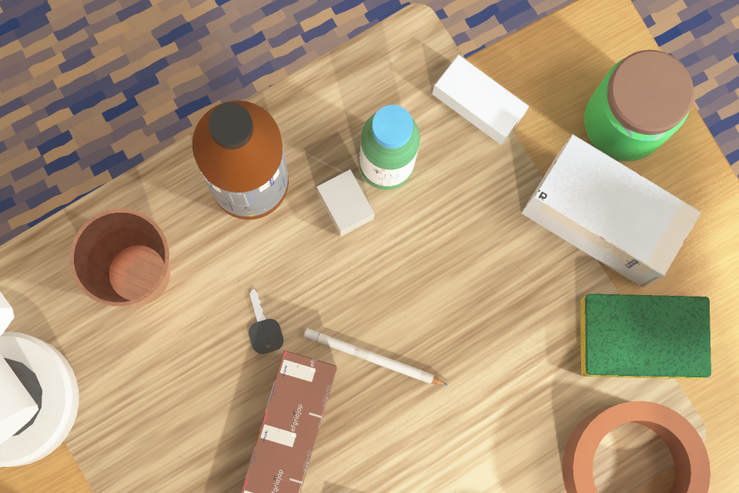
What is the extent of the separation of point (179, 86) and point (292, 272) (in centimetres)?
90.6

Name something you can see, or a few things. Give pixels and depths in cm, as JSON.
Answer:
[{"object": "sponge", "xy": [645, 336], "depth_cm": 100.0}, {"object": "bottle", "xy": [389, 147], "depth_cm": 92.9}]

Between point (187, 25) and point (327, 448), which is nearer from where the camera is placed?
point (327, 448)

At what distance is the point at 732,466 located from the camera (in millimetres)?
1013

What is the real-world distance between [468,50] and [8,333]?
1.068 m

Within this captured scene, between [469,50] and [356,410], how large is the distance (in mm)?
989

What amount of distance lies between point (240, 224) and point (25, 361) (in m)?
0.202

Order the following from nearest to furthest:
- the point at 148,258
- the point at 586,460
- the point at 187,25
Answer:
the point at 586,460, the point at 148,258, the point at 187,25

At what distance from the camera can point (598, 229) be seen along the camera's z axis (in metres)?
0.969

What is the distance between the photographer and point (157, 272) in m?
1.021

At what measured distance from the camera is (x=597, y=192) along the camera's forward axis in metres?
0.973

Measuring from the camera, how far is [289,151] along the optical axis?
1044 millimetres

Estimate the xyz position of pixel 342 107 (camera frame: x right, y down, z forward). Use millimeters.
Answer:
(-23, -117, 1052)

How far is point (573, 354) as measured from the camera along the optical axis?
1022 mm

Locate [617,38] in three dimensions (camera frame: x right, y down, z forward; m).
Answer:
(0.212, -0.178, 1.069)

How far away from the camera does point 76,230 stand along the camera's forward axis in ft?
3.377

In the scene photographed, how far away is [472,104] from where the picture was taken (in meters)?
1.026

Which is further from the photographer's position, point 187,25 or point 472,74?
point 187,25
